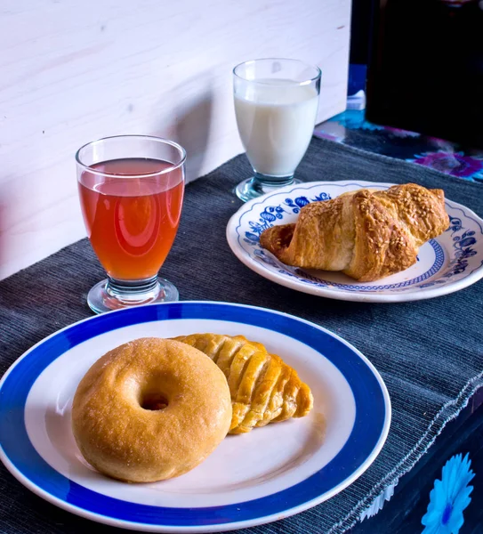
1. The glass base located at x=130, y=294 and the glazed donut located at x=150, y=410: distance? Round it.
18 centimeters
2. what depth is the glass of milk located at x=274, y=119 at
Round it.
94 centimeters
3. Quick one: depth of the drinking glass located at x=131, y=215? Round it.
76 centimeters
4. The glazed donut and the glass base located at x=130, y=294: which of them is farther from the lens?
the glass base
